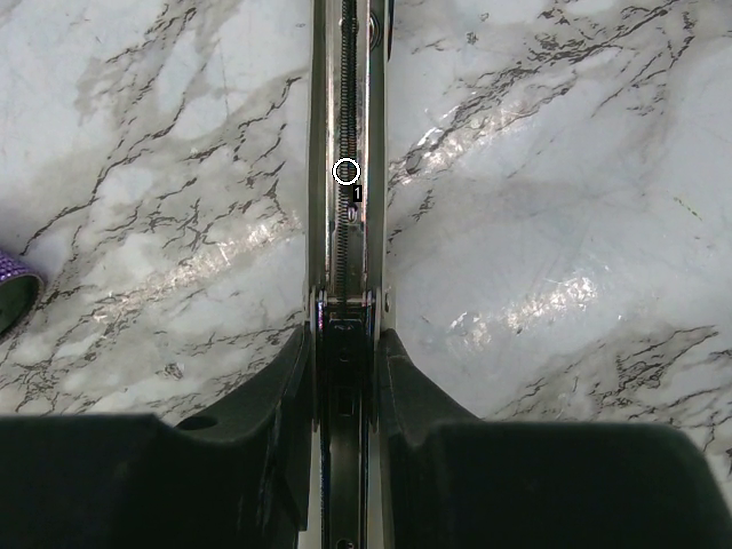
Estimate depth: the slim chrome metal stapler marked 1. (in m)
0.124 metres

